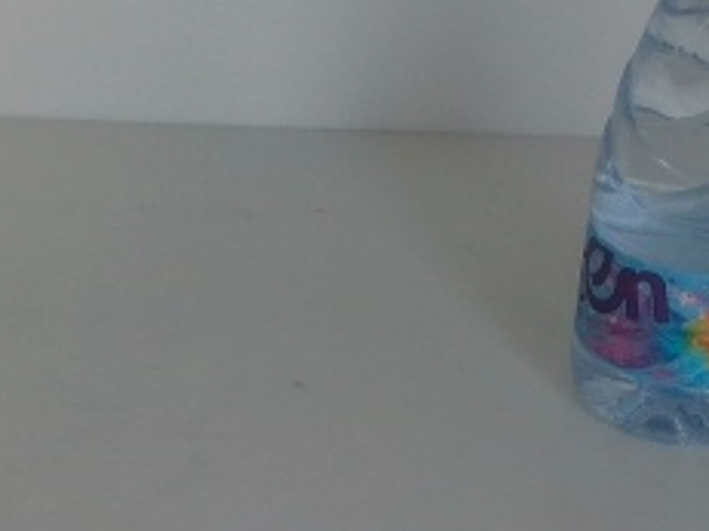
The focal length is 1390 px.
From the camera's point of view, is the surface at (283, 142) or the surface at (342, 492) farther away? The surface at (283, 142).
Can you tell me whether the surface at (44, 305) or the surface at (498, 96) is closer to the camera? The surface at (44, 305).
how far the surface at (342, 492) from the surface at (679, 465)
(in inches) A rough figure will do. 4 in.
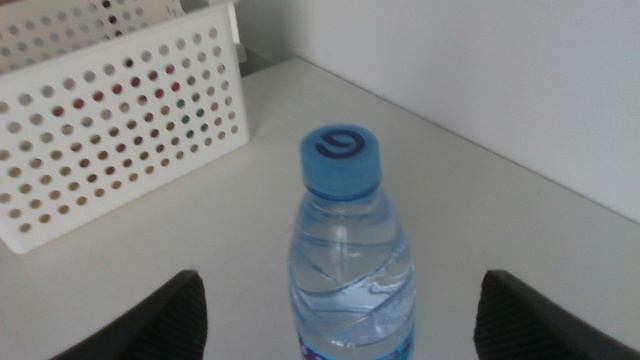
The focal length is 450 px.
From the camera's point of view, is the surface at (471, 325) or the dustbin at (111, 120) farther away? The dustbin at (111, 120).
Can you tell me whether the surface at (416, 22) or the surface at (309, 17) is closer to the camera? The surface at (416, 22).
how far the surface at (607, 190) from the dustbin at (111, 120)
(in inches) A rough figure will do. 16 in.
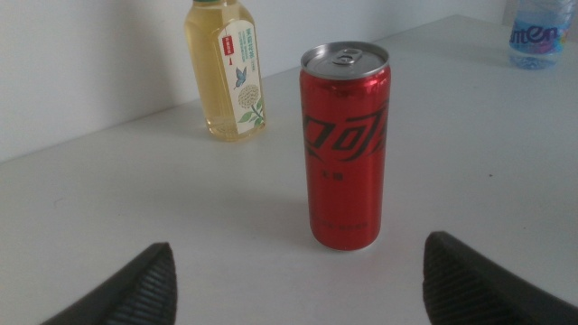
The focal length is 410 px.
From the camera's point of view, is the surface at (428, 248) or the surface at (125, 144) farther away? The surface at (125, 144).
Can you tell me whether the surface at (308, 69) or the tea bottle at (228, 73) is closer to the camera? The surface at (308, 69).
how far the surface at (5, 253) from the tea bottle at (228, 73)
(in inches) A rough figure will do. 10 in.
